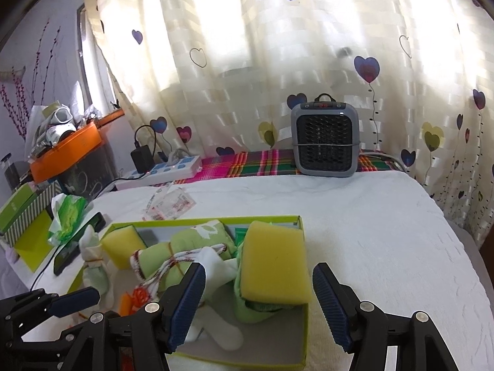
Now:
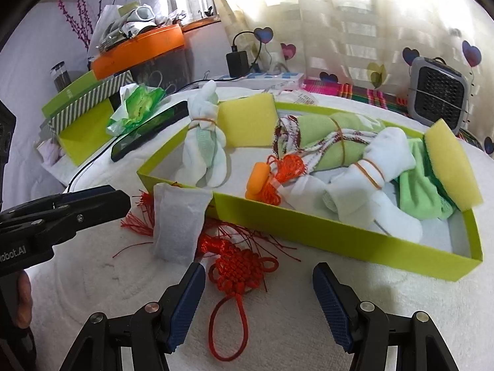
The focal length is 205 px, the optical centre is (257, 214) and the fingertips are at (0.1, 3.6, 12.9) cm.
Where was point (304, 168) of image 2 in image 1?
[150, 295]
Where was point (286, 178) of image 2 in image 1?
[140, 305]
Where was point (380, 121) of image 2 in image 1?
[219, 226]
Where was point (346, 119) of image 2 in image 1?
[181, 242]
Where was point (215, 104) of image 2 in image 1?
[96, 245]
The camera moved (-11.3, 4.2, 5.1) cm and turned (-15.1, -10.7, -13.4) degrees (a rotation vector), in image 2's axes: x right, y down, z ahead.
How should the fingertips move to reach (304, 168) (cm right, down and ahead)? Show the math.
In image 1: (150, 295)
Lens distortion: too large to triangulate
Depth by eye ≈ 13.8 cm
Right of the camera ≈ 3.3 cm
Down from the camera ≈ -3.2 cm
From the fingertips = (right, down, depth) - fingertips = (3.3, -3.2, 13.8) - (0.1, 3.6, 12.9) = (3.2, -6.8, 0.9) cm
Would the fingertips close on that exact spot? no
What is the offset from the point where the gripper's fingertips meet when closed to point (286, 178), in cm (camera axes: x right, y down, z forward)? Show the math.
In image 1: (140, 305)
Lens distortion: too large to triangulate
Depth by eye ≈ 14.3 cm
Right of the camera = (x - centre x) · depth / focal length = (286 - 257) · 14.3 / 205 = 2.0 cm
Down from the camera = (y - centre y) · depth / focal length = (178 - 214) · 14.3 / 205 = -2.5 cm
From the fingertips = (right, down, depth) - fingertips = (2.0, -2.5, 14.3) - (0.1, 3.6, 12.9) = (1.9, -6.1, 1.4) cm
Would the fingertips close on that exact spot? no
